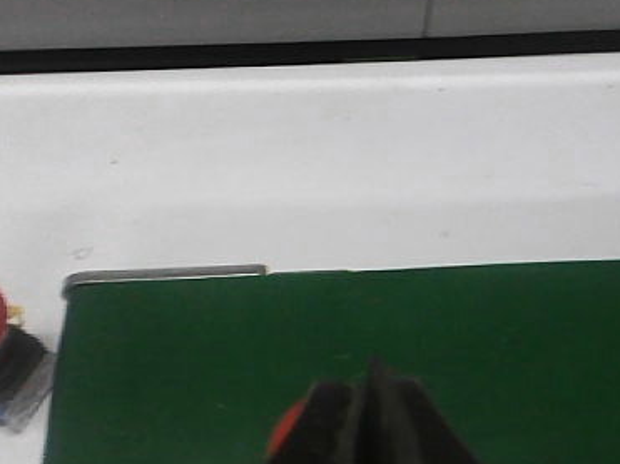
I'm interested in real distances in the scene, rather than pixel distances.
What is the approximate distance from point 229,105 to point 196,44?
4.3 centimetres

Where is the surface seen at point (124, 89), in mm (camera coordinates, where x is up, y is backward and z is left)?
(79, -464, 102)

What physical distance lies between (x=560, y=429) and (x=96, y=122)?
293mm

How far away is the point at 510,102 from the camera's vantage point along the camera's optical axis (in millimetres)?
452

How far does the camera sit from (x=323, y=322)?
314 millimetres

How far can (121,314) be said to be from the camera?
320mm

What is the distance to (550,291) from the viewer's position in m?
0.316

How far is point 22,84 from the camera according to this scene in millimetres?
469

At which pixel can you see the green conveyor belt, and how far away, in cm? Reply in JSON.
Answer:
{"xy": [495, 418], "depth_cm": 29.3}

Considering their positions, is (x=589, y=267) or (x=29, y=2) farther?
(x=29, y=2)

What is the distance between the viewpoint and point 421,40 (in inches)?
18.44

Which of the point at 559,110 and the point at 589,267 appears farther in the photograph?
the point at 559,110

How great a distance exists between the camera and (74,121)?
1.492ft

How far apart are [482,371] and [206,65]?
0.867 feet

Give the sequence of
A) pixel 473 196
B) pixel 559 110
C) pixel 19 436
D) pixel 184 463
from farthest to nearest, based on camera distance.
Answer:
pixel 559 110, pixel 473 196, pixel 19 436, pixel 184 463

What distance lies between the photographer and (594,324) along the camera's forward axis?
1.013 feet

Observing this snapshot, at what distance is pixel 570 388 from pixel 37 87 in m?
0.329

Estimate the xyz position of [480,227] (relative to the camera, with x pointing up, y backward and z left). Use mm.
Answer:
(2, -411, -86)
